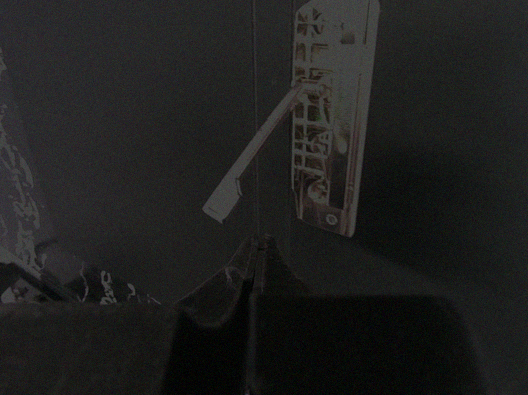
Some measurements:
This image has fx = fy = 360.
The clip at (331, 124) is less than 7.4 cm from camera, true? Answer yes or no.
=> No
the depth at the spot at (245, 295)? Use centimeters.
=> ~8 cm
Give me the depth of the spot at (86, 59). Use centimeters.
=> ~23 cm
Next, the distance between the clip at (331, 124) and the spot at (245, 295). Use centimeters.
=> ~9 cm
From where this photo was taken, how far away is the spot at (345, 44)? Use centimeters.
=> ~14 cm
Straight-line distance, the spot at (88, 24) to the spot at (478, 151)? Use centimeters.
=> ~22 cm
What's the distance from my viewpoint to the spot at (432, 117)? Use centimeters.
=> ~13 cm
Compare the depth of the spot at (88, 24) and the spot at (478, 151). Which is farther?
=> The spot at (88, 24)
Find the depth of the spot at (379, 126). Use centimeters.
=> ~14 cm
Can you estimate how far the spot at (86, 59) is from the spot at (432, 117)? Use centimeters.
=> ~21 cm
